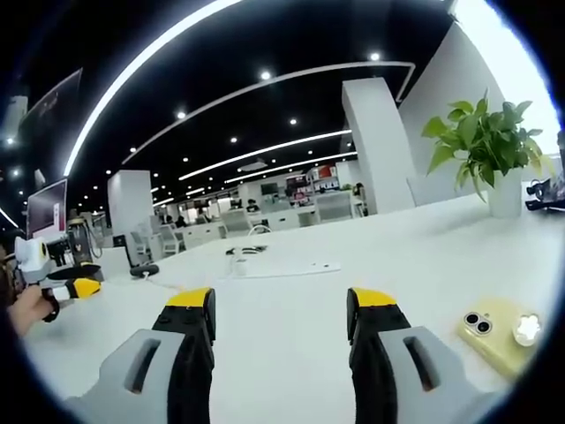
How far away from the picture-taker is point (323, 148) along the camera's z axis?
4532 mm

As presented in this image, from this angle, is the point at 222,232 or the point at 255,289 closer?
the point at 255,289

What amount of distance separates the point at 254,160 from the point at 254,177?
18.14 inches

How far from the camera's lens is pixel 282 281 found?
0.36m

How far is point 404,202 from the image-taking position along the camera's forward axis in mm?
2046

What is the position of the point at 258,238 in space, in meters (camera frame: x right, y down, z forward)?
(-0.115, 0.137, 0.915)

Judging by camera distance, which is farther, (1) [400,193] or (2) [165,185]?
(2) [165,185]

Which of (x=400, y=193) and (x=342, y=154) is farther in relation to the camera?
(x=342, y=154)

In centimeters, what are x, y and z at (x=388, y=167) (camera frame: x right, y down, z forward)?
(141.7, -56.9, 212.5)

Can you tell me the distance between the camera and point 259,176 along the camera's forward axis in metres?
4.77

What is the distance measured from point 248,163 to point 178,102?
2587 millimetres

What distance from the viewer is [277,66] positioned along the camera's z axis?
2.08 meters

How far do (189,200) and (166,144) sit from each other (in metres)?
1.78

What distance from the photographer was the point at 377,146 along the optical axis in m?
2.17

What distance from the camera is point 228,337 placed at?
0.594 ft

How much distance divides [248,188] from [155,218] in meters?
2.42

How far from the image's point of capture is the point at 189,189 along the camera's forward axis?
4811 mm

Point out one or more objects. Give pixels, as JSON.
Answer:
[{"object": "potted plant", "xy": [485, 146]}, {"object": "yellow phone", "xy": [499, 330]}]
